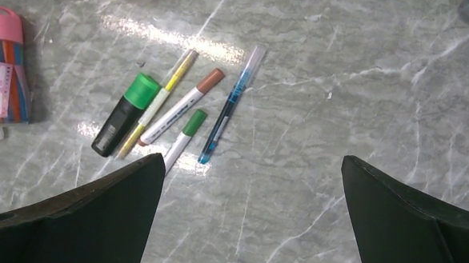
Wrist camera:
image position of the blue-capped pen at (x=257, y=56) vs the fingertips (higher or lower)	Higher.
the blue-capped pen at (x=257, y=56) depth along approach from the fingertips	19 centimetres.
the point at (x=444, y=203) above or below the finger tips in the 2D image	Below.
